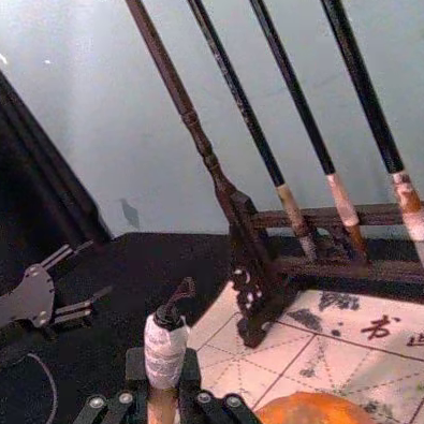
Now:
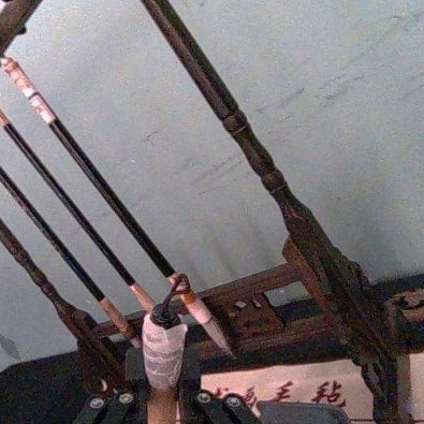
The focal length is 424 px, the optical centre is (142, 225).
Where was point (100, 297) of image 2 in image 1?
[278, 182]
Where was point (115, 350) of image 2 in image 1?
[269, 245]
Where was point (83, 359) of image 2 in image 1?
[232, 245]
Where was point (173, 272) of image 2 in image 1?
[402, 167]
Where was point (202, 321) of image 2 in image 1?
[417, 238]
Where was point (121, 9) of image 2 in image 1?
out of view
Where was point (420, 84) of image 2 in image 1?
out of view
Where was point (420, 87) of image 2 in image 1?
out of view
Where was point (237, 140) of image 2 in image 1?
out of view
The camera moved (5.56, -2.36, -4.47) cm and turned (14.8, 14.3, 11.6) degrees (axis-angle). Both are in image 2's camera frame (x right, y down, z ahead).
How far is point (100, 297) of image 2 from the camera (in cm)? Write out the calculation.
In image 1: (278, 182)
Lens distortion: small
Corrected for the turn = (278, 182) rotated by (-14.8, -14.3, -11.6) degrees = (168, 277)
Parallax in x = 168 - 100 = 68 px
Pixels from centre = 168 - 142 = 26 px
Depth = (focal length * move right - pixels from centre * move ahead) / parallax = (424 * 5.56 - 26 * (-4.47)) / 68 = (2357.44 - (-116.22)) / 68 = 2473.66 / 68 = 36.4 cm
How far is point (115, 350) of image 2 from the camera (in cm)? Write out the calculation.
In image 1: (269, 245)
Lens distortion: small
Corrected for the turn = (269, 245) rotated by (-14.8, -14.3, -11.6) degrees = (175, 339)
Parallax in x = 175 - 115 = 60 px
Pixels from centre = 175 - 142 = 33 px
Depth = (focal length * move right - pixels from centre * move ahead) / parallax = (424 * 5.56 - 33 * (-4.47)) / 60 = (2357.44 - (-147.51)) / 60 = 2504.95 / 60 = 41.7 cm
